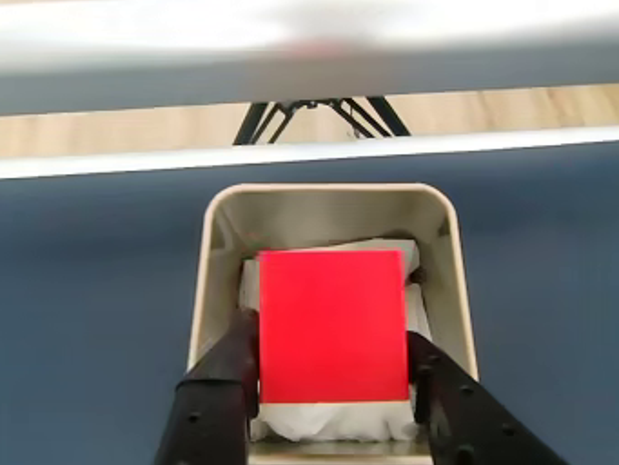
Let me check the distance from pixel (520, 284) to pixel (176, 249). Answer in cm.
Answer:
Straight line: 18.1 centimetres.
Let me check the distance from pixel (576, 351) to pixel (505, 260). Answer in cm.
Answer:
Straight line: 5.3 centimetres.
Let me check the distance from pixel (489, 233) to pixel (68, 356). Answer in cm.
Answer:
Straight line: 22.5 centimetres.
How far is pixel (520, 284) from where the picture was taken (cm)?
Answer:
Somewhere near 23.0 centimetres.
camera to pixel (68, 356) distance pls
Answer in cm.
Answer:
It's roughly 23.0 centimetres from the lens.
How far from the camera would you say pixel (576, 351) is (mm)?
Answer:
It's 221 millimetres away.
